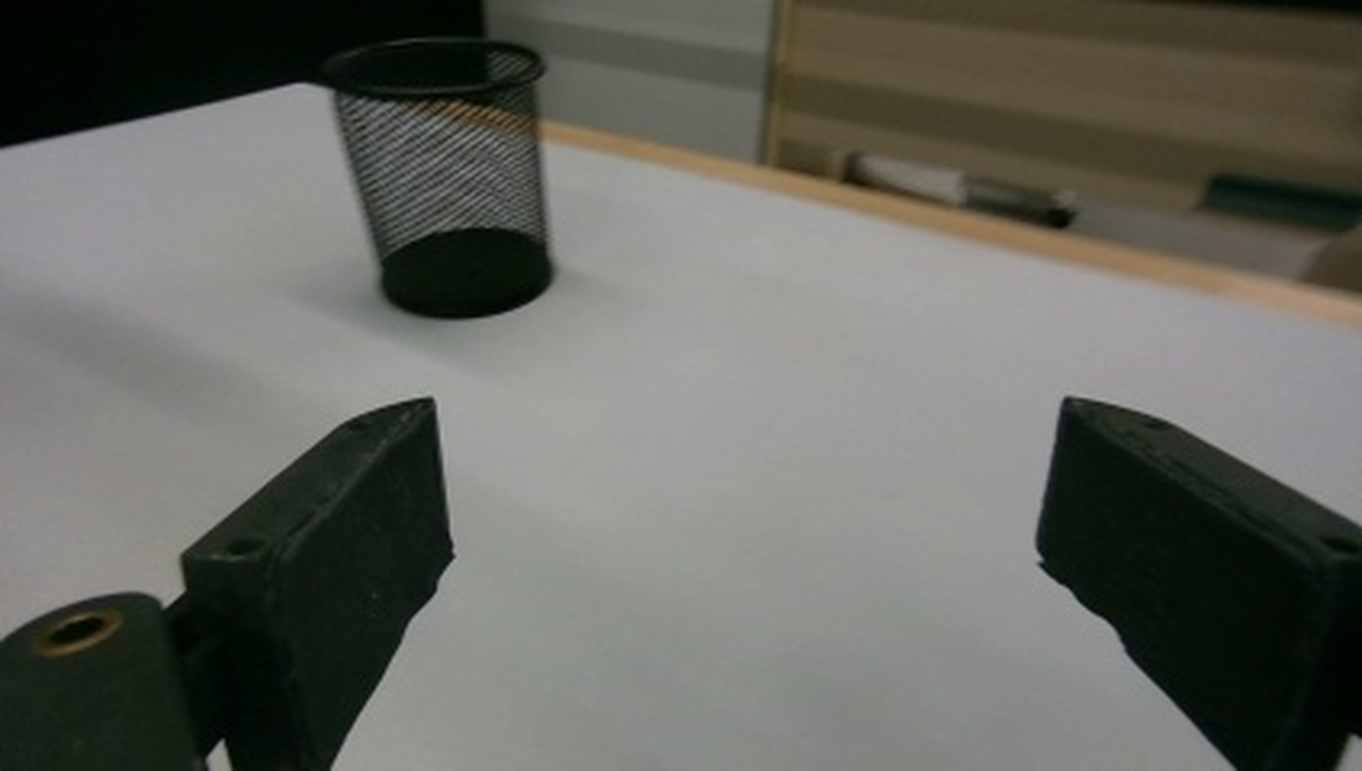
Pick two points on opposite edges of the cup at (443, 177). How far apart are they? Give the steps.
Actual span ~ 7.5 cm
Edges: (355, 181), (541, 174)
Span in the image = sqrt((541 - 355)**2 + (181 - 174)**2) = 186 px
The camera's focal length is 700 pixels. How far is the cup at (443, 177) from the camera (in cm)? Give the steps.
Depth = focal length * actual span / span in the image = 700 * 7.5 / 186 = 28.2 cm
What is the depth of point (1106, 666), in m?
0.182
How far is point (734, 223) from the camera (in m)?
0.401
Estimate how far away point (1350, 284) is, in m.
1.154
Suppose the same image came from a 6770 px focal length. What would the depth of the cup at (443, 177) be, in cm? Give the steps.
Depth = focal length * actual span / span in the image = 6770 * 7.5 / 186 = 273.0 cm
